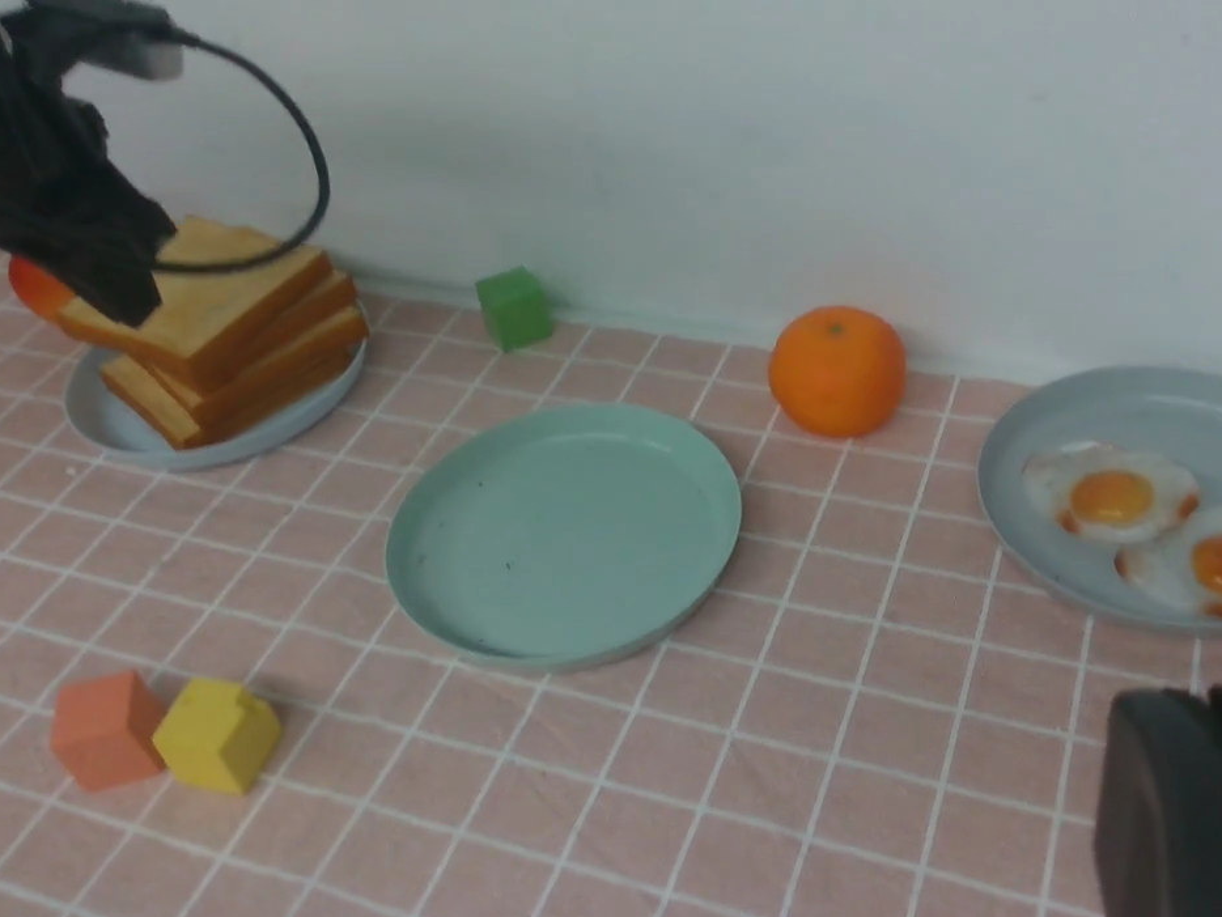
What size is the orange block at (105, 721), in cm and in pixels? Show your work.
Physical size: about 4.9 cm
Endpoints: (96, 679), (120, 784)
Size in the image = sqrt((120 - 96)^2 + (784 - 679)^2) = 108 px
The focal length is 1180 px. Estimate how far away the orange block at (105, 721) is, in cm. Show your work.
Distance from the camera = focal length * physical size / size in the image = 1180 * 4.9 / 108 = 53.5 cm
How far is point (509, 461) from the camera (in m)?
0.683
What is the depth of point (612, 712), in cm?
55.3
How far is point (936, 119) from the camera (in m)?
0.619
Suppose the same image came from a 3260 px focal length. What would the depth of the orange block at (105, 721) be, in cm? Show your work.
Distance from the camera = focal length * physical size / size in the image = 3260 * 4.9 / 108 = 147.9 cm
